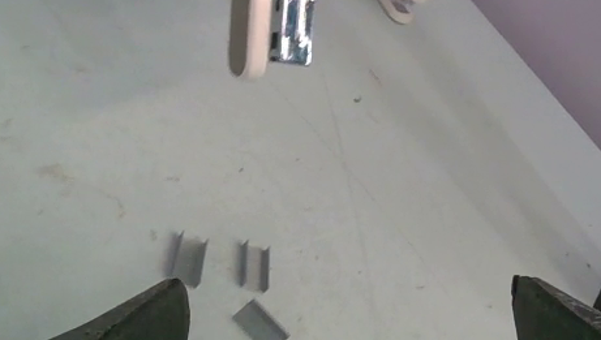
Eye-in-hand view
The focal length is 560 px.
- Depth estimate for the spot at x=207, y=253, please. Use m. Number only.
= 0.280
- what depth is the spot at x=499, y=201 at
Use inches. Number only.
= 18.2
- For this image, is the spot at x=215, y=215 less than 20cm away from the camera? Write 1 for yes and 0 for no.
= 0
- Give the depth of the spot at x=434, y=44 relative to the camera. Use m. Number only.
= 0.579
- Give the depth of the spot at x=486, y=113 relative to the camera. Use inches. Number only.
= 21.6
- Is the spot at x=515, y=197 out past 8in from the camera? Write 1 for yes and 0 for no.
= 1
